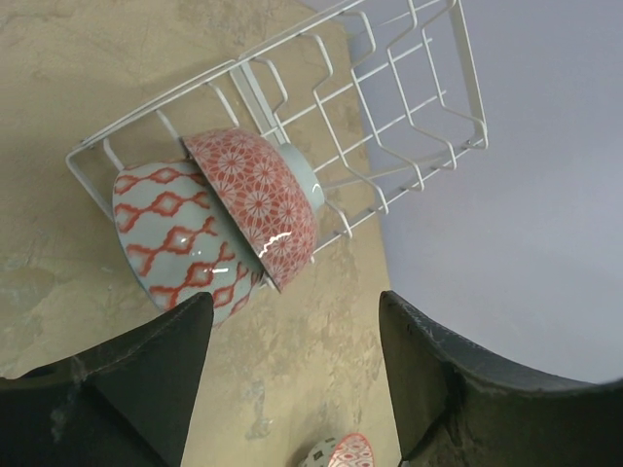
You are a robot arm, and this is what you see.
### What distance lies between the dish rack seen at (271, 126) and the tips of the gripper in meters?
0.292 meters

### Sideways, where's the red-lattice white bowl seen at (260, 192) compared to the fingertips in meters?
Left by 0.020 meters

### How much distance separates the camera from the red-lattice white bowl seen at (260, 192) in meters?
0.193 meters

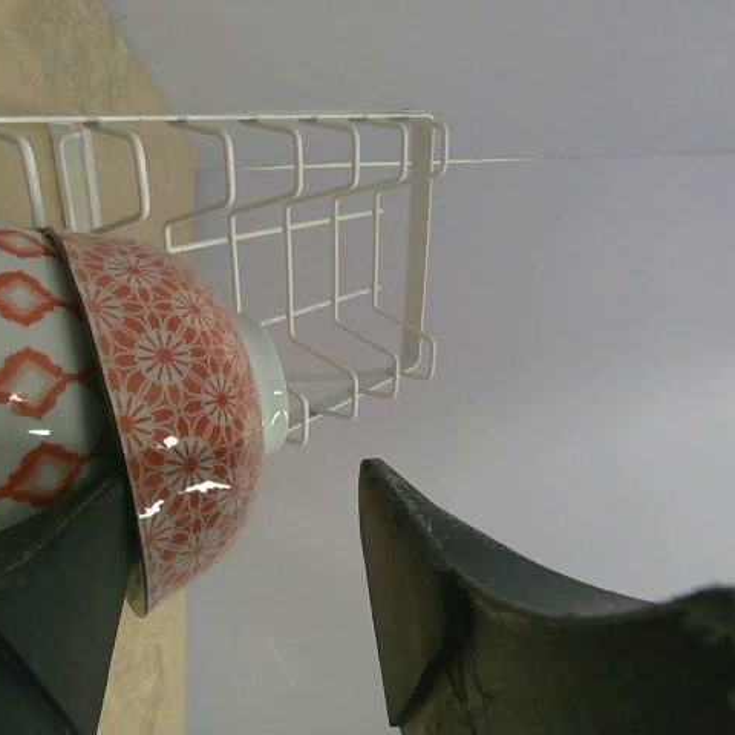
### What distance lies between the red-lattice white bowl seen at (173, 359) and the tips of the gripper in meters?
0.034 meters

